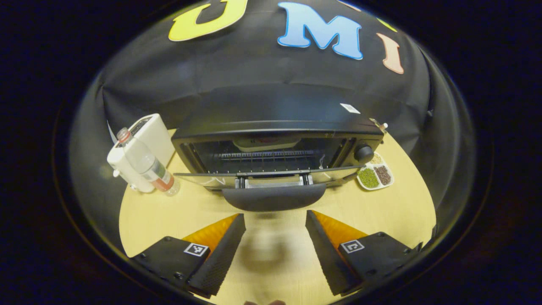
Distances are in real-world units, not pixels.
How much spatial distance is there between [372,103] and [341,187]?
1.679 ft

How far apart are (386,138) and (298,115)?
1.908ft

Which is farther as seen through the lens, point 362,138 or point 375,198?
point 375,198

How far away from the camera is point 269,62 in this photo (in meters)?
0.35

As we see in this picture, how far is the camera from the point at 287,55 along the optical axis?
33.7 cm

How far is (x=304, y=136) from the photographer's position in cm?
17.6

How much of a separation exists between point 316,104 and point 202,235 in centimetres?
28.0

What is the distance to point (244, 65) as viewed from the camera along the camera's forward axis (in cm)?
35.3

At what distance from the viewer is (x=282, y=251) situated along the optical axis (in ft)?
0.64

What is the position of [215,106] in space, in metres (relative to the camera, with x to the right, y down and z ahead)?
(-0.107, -0.103, 0.229)

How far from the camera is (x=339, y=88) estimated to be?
43.0 cm

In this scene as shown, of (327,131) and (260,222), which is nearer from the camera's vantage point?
(327,131)

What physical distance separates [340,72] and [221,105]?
0.46m

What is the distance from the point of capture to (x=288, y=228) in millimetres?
234

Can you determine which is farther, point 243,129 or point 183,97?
point 183,97

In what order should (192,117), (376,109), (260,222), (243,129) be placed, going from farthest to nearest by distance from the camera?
(376,109), (260,222), (192,117), (243,129)

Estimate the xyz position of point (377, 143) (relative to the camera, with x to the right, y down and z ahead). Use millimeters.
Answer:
(197, -23, 192)

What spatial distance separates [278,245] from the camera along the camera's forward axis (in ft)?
0.68

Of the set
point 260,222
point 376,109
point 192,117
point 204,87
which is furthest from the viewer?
point 376,109

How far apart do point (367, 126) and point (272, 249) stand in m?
0.30

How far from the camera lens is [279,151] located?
0.36m

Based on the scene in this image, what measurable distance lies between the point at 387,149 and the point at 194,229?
70.7cm

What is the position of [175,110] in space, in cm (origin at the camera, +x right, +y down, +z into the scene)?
(-39.9, -20.6, 43.2)
